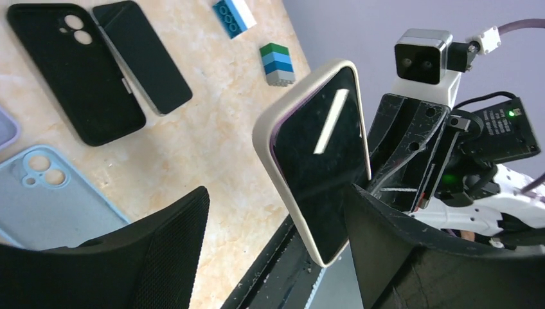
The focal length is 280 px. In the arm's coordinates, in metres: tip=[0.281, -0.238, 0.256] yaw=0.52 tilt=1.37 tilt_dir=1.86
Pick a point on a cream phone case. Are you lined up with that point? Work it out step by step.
Cream phone case: pixel (311, 84)
Where the gripper would land if lowered vertically: (277, 190)
Error right in the image ≈ -0.016 m (measured in the arm's xy plane; from this camera angle, the point appears right of the landing spot)
Error up in the image ≈ 0.043 m
Image right, in the arm's axes = (cos(yaw), sin(yaw)) = (cos(0.52), sin(0.52)) = (0.868, 0.497)
Image up, in the arm's axes = (-sin(yaw), cos(yaw)) = (-0.497, 0.868)
Move = error right * image right + error up * image up = -0.016 * (0.868, 0.497) + 0.043 * (-0.497, 0.868) = (-0.035, 0.029) m
Target = tip + move = (0.281, -0.238) + (-0.035, 0.029) = (0.246, -0.209) m
Distance to move = sqrt((-0.035)^2 + 0.029^2) = 0.045 m
Lined up (within 0.02 m)? 0.045 >= 0.02, so no
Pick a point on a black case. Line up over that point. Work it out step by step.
Black case: pixel (78, 67)
Where the gripper would land if lowered vertically: (277, 190)
Error right in the image ≈ -0.070 m
Error up in the image ≈ 0.162 m
Image right, in the arm's axes = (cos(yaw), sin(yaw)) = (cos(0.52), sin(0.52)) = (0.868, 0.497)
Image up, in the arm's axes = (-sin(yaw), cos(yaw)) = (-0.497, 0.868)
Move = error right * image right + error up * image up = -0.070 * (0.868, 0.497) + 0.162 * (-0.497, 0.868) = (-0.141, 0.106) m
Target = tip + move = (0.281, -0.238) + (-0.141, 0.106) = (0.140, -0.132) m
Distance to move = sqrt((-0.141)^2 + 0.106^2) = 0.176 m
Lined up before moving (within 0.02 m)? 0.176 >= 0.02, so no
